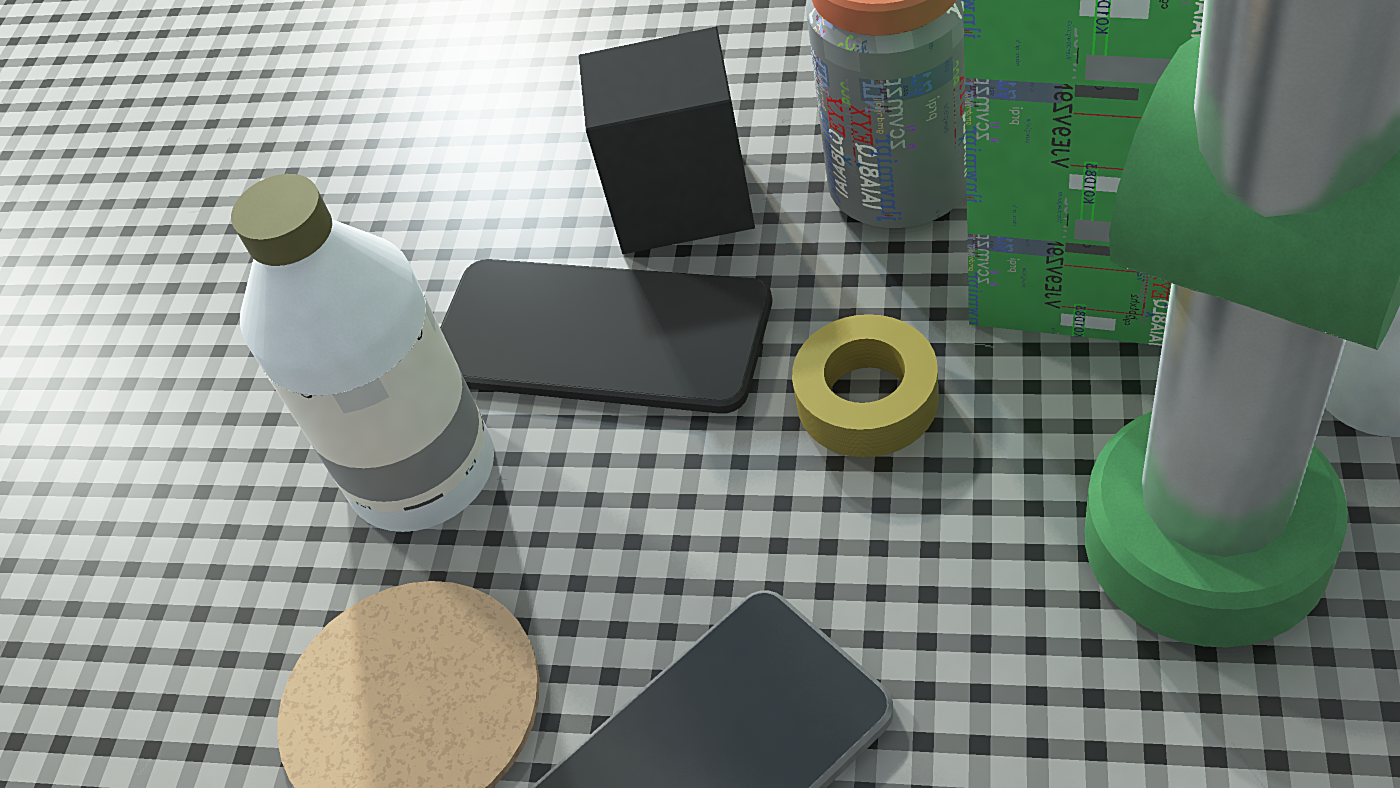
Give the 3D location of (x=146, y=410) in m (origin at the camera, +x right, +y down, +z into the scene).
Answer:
(-0.247, 0.007, 0.644)

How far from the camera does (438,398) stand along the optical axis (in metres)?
0.540

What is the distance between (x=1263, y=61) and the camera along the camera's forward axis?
0.313 meters

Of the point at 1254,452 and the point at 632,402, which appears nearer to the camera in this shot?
the point at 1254,452

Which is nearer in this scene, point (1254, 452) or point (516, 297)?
point (1254, 452)

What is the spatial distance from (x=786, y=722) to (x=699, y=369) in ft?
0.529

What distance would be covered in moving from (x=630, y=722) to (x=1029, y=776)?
137mm

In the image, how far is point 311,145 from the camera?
2.413 ft

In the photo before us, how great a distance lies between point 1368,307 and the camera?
0.350 metres

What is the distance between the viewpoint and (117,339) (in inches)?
26.52

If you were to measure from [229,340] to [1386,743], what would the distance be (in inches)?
19.62

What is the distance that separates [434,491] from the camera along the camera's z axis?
56.6cm

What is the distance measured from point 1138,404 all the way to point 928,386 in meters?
0.082

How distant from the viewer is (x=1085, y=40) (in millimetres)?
468

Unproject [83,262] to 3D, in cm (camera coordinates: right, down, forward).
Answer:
(-30.3, -6.5, 71.0)

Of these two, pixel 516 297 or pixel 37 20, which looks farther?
pixel 37 20

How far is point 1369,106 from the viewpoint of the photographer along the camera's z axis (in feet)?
1.042

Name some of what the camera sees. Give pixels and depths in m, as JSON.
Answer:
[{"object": "box", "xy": [665, 140], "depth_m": 0.603}, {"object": "coaster", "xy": [411, 693], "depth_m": 0.532}]
